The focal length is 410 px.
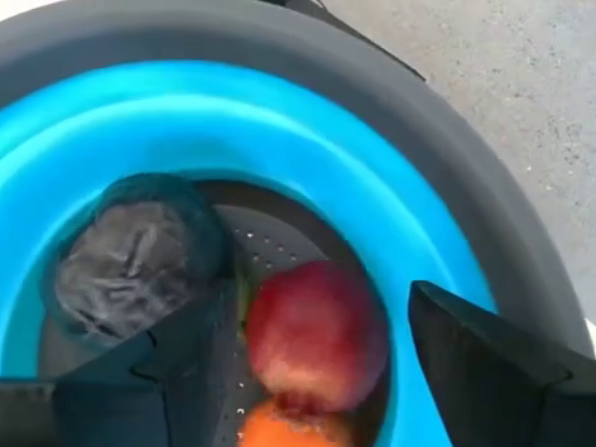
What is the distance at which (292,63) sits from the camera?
10.9cm

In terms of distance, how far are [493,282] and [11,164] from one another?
0.464 ft

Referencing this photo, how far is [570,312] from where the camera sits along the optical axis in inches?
3.74

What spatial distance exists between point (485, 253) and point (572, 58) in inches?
37.05

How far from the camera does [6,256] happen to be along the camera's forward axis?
0.134 m

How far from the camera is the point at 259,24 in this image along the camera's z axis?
0.105 m

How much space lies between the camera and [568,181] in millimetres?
822

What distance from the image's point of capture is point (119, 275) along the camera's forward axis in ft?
0.382

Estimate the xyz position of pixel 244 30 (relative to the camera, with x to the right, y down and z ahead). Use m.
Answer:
(-0.014, -0.049, 0.106)

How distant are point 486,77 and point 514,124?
0.355 feet

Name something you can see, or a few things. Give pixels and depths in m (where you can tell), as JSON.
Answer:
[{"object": "red fruit", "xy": [316, 332]}, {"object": "dark fruit", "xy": [134, 270], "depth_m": 0.117}, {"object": "orange fruit", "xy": [292, 426]}]

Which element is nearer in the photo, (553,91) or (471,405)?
(471,405)

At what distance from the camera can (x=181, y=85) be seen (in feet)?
0.392

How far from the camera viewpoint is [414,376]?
0.424 feet

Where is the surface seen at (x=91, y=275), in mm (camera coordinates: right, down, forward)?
(-59, 15, 116)

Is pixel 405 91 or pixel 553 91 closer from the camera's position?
pixel 405 91

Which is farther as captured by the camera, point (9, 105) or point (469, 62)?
point (469, 62)

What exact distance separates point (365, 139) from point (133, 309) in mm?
81
